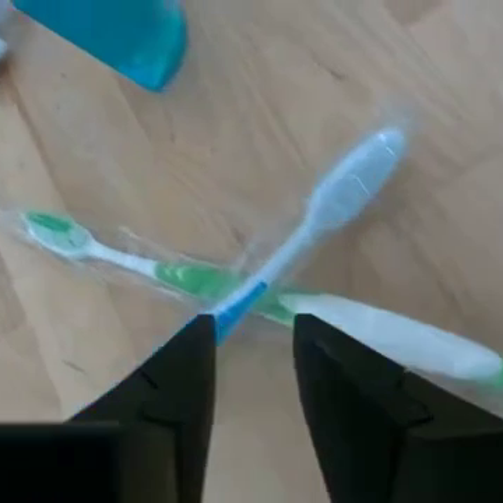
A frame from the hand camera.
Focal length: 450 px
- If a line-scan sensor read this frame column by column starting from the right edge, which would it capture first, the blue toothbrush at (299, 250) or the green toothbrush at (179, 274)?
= the blue toothbrush
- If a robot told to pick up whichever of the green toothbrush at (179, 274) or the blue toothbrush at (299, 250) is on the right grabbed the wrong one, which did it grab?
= the green toothbrush
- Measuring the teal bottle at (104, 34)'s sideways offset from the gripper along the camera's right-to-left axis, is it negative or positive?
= positive
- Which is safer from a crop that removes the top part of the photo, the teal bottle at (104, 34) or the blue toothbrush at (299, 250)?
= the blue toothbrush
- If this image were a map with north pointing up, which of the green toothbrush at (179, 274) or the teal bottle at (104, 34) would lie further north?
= the teal bottle
